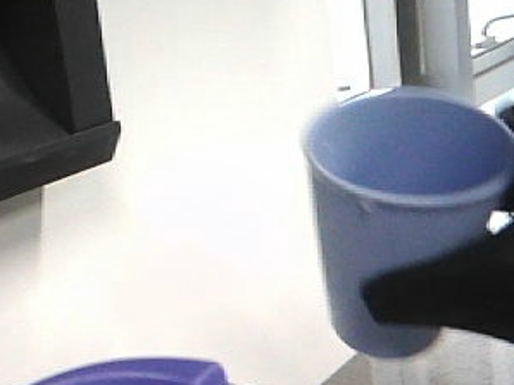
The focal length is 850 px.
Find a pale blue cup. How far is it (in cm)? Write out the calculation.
Pixel: (413, 166)
Endpoints: (331, 314), (440, 92)
Size in pixels = sqrt((440 - 331)**2 + (314 - 92)**2) = 247 px
True size ~ 11.1 cm
Depth = focal length * true size / size in pixels = 850 * 11.1 / 247 = 38.2 cm
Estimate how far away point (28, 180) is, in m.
0.463
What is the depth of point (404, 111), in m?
0.380
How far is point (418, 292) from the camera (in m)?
0.365
